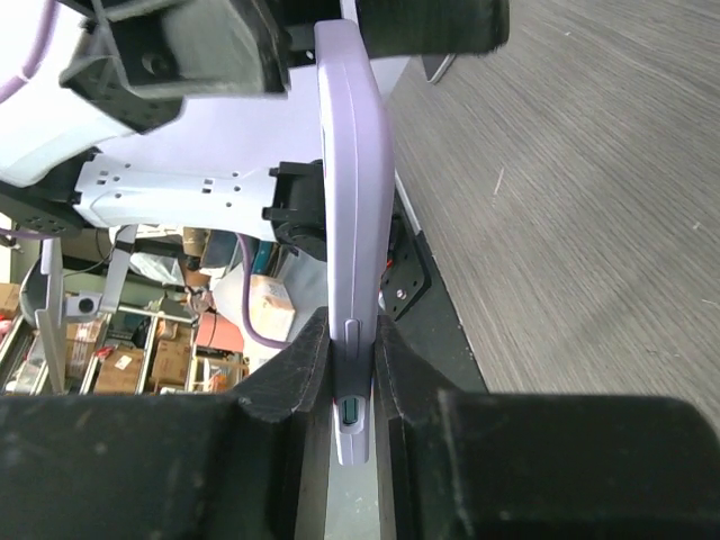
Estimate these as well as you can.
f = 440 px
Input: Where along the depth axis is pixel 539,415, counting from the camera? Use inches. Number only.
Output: 1.3
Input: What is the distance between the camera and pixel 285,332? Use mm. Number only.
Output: 755
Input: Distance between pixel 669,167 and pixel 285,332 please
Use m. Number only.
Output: 0.614
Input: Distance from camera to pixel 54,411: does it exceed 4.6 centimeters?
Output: No
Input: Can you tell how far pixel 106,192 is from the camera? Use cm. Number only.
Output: 42.0
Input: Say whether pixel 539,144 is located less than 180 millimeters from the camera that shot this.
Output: No
